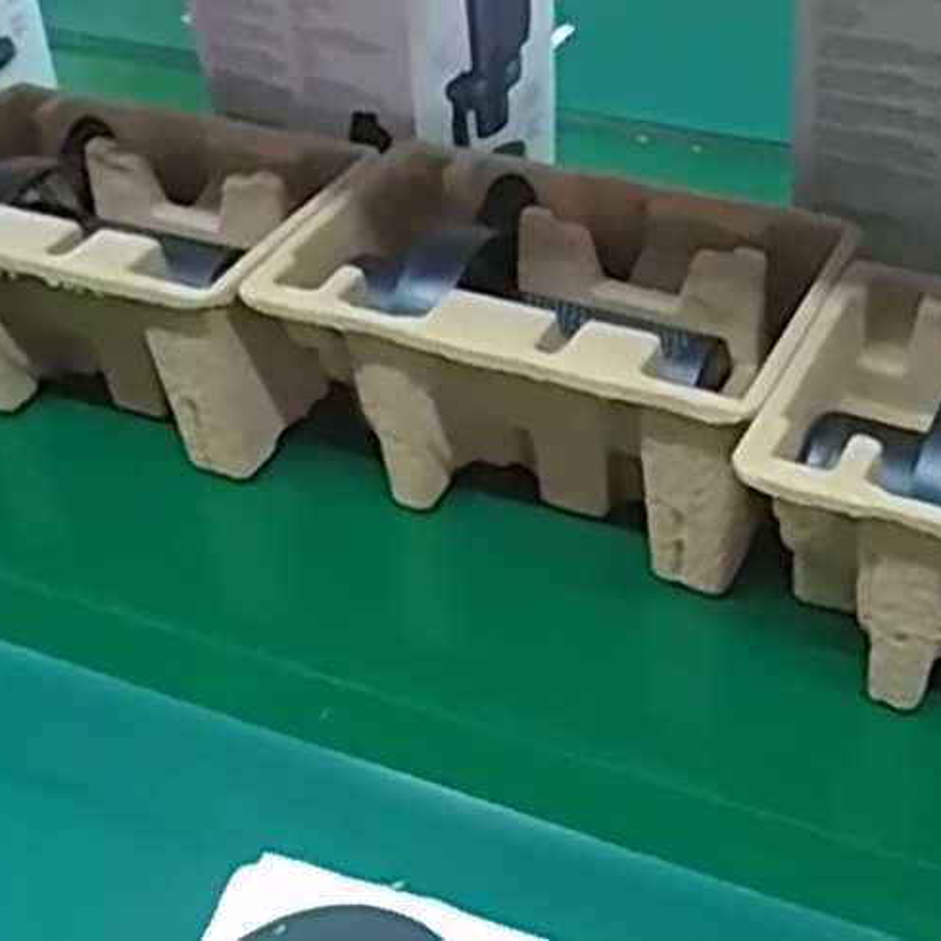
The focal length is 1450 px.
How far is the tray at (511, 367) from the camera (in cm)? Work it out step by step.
Opposite edges: (254, 270), (757, 414)
Actual size: about 22.7 cm
Size in the image = sqrt((757 - 254)^2 + (414 - 270)^2) = 523 px
Depth = focal length * actual size / size in the image = 1450 * 22.7 / 523 = 62.9 cm
